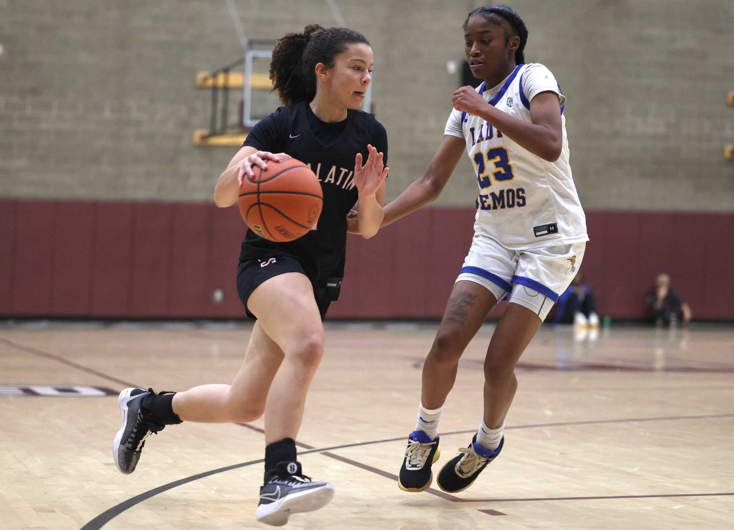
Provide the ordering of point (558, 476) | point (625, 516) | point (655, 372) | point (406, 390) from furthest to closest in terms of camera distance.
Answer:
point (655, 372) → point (406, 390) → point (558, 476) → point (625, 516)

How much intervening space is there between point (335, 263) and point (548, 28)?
83.5 ft

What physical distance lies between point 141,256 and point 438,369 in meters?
22.3

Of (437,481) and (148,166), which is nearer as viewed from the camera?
(437,481)

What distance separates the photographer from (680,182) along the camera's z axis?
109 ft

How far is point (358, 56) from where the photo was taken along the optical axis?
647cm

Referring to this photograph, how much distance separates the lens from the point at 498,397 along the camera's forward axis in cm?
709

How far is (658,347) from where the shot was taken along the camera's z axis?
77.7 feet

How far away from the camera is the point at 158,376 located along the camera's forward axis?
1487 cm

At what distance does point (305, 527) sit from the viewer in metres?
6.05

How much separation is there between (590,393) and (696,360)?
656 cm

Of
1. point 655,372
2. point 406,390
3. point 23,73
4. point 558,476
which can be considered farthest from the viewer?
point 23,73

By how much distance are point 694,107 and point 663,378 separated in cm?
1753

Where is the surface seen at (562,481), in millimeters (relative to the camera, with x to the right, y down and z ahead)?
(827, 917, 7621)

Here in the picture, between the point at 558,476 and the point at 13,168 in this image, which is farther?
the point at 13,168

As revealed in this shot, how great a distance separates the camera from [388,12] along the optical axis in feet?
100

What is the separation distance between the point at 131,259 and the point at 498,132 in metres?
22.2

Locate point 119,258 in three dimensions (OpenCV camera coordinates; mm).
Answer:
(-3960, -110, 28875)

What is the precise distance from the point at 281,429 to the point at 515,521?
3.25ft

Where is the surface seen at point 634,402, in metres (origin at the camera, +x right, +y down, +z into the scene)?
(1.92, 0.99, 12.96)

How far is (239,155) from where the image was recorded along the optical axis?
6.39m

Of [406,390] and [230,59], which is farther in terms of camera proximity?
[230,59]

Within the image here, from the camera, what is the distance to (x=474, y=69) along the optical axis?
7.34 m
